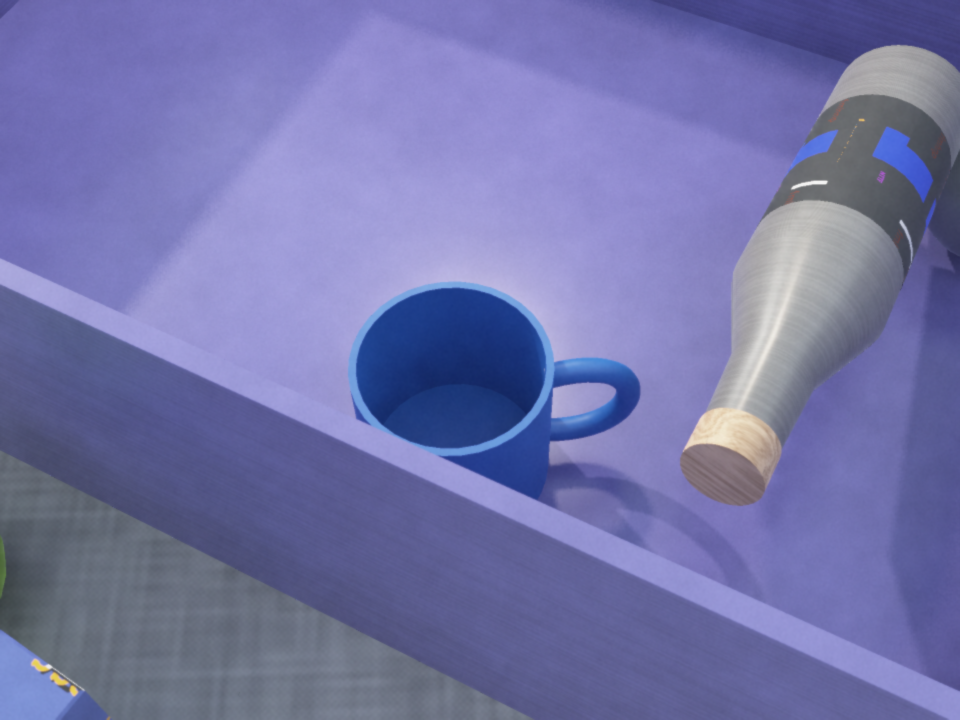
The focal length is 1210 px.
Estimate the camera's range to the point at 453,26. Roughly is fine. Answer: approx. 67 cm
ok so the bottle located at 827,259 and the point at 577,549, which one is further away from the camera in this shot Answer: the bottle located at 827,259
Is the camera closer to the point at 772,599 than to the point at 626,91? Return a boolean. Answer: true
Which one is more in the foreground, the point at 824,595 or the point at 40,266? Answer: the point at 824,595
Is the mug located at 476,382 more than 100 cm from where the picture was taken? Return a boolean. Answer: false
the point at 446,22 further than 40 cm from cam
Return a boolean. Answer: true
